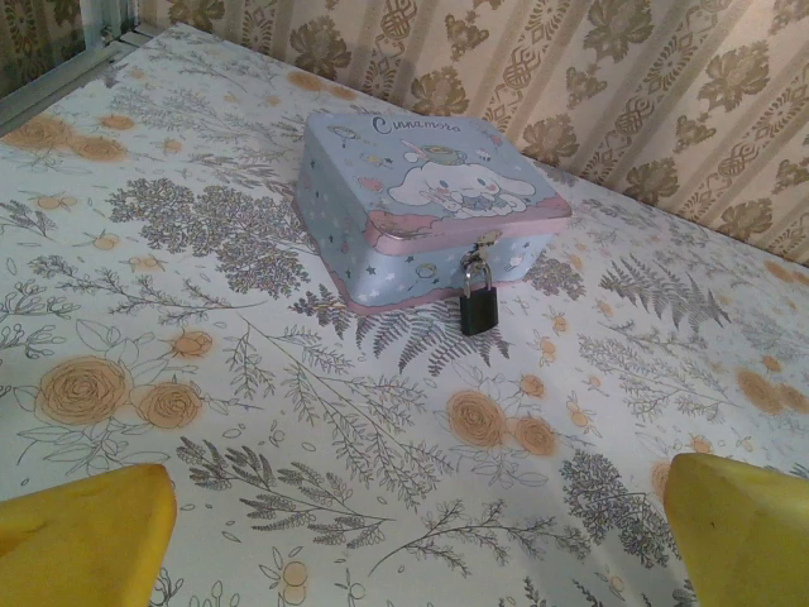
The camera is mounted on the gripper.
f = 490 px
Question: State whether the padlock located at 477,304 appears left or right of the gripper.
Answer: Right.

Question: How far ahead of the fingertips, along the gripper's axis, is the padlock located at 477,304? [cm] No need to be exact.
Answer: 25cm.

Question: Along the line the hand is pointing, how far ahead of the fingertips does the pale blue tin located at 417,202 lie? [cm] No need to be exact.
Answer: 24cm.

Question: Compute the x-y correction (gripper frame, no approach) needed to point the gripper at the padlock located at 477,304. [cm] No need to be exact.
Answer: 5cm to the right and 8cm down.

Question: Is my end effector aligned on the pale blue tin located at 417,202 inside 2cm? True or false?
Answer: True.

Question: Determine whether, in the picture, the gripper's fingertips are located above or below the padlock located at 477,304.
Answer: Below.

